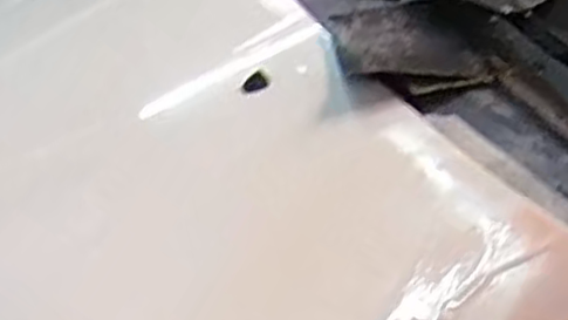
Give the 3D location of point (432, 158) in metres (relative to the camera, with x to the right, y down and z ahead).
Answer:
(0.106, -0.001, 0.598)

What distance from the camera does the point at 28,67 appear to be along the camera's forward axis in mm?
912

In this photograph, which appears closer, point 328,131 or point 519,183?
point 519,183

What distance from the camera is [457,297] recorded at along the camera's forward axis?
50.6 cm

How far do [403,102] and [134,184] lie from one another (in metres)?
0.233

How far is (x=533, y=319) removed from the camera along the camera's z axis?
1.526 feet

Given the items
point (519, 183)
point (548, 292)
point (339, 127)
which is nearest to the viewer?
point (548, 292)

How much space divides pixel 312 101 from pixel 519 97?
0.169 m

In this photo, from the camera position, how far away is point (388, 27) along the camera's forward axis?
756mm

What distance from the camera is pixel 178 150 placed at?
2.360ft

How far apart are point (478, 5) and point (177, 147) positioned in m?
0.279

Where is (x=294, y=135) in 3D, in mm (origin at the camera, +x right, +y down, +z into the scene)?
(9, -20, 684)

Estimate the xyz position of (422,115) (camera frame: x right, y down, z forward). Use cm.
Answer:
(10.6, -3.4, 64.5)

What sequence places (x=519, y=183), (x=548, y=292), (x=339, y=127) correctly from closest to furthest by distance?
(x=548, y=292) → (x=519, y=183) → (x=339, y=127)

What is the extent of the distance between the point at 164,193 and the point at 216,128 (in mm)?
69

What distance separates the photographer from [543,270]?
1.598ft

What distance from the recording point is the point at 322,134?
2.198 ft

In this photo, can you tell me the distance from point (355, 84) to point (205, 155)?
0.451 feet

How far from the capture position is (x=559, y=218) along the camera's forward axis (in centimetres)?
52.2

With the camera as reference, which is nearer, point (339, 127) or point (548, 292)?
point (548, 292)

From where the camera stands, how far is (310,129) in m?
0.678

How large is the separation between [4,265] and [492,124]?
399 millimetres
